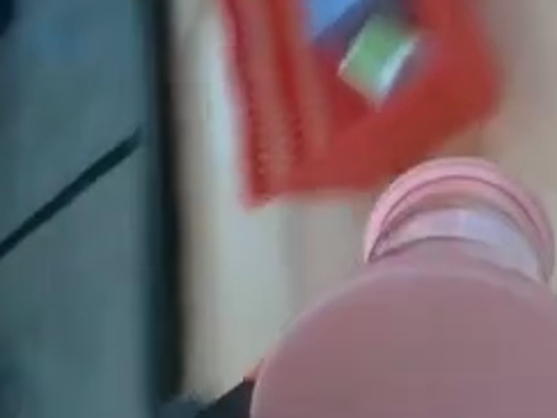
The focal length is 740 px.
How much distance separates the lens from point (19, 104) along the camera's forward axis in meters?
3.33

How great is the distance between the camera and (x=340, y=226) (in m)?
0.36

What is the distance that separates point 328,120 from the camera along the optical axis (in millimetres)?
368

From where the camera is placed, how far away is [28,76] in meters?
3.31

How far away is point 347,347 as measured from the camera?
0.260ft

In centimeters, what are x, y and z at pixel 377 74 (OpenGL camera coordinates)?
(4.2, 5.5, -31.3)

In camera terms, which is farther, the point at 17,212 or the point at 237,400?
the point at 17,212

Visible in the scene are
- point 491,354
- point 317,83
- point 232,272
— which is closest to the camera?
point 491,354

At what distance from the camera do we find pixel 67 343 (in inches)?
102.86

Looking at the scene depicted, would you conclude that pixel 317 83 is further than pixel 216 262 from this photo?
No

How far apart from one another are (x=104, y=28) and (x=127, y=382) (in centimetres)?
128.7

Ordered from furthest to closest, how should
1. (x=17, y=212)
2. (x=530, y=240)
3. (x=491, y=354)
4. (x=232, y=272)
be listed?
(x=17, y=212) → (x=232, y=272) → (x=530, y=240) → (x=491, y=354)

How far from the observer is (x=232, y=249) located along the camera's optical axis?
42.5cm

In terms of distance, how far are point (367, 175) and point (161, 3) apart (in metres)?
0.29

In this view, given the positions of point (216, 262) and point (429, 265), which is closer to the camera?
point (429, 265)

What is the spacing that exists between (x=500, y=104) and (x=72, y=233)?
256.5 centimetres

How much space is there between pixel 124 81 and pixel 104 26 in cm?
32.4

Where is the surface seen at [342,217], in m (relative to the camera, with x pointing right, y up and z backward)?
(0.031, -0.004, -0.358)

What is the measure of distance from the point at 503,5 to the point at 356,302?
26.0cm

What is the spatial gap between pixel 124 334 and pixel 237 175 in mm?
1963

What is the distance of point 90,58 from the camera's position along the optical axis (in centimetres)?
284.2

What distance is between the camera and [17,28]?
3496 mm

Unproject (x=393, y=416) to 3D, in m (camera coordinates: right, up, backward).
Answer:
(0.012, -0.022, -0.078)
